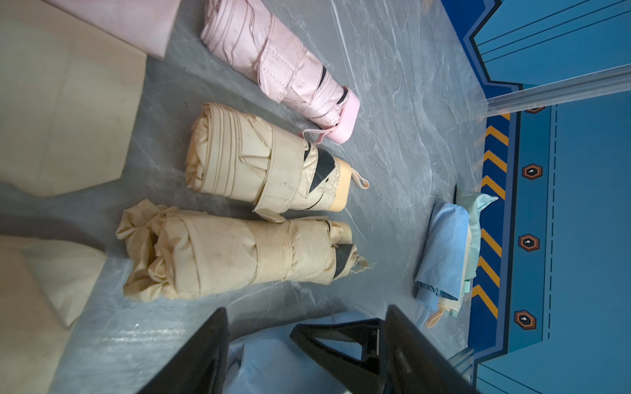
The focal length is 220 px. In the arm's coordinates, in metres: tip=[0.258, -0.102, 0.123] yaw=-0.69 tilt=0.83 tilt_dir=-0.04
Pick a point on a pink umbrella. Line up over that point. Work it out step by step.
Pink umbrella: at (250, 40)
Going straight down, the gripper lands at: (244, 276)
Error right in the picture ≈ 0.008 m
Error up in the picture ≈ 0.149 m
Picture right, in the arm's axes = (cos(yaw), sin(yaw)) = (cos(-0.69), sin(-0.69)) = (0.771, -0.637)
Picture up, in the arm's axes = (-sin(yaw), cos(yaw)) = (0.637, 0.771)
Move = error right · picture right + error up · picture up = 0.008 · (0.771, -0.637) + 0.149 · (0.637, 0.771) = (0.101, 0.110) m
Target = tip + move = (0.258, -0.102) + (0.101, 0.110) = (0.359, 0.008) m
Distance to move = √(0.101² + 0.110²) = 0.149 m
Lined up already (within 0.02 m)? 0.149 ≥ 0.02, so no
